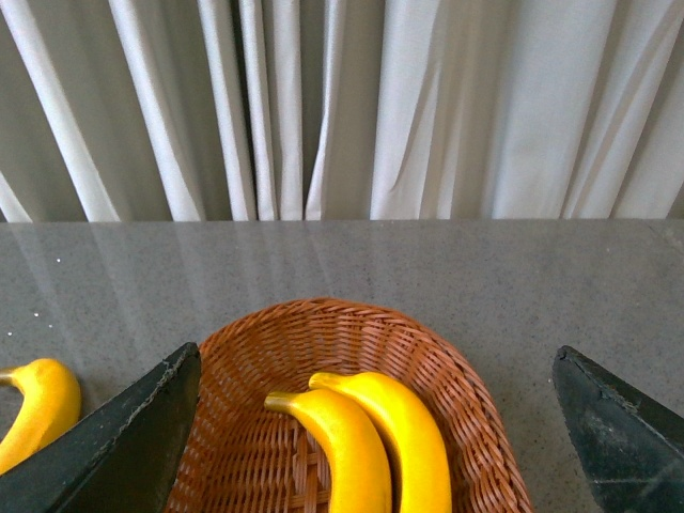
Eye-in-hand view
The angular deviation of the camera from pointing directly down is 57°.
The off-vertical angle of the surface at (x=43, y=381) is 85°.
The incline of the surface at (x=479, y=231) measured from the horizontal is 0°.
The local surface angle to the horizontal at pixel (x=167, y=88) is 90°.
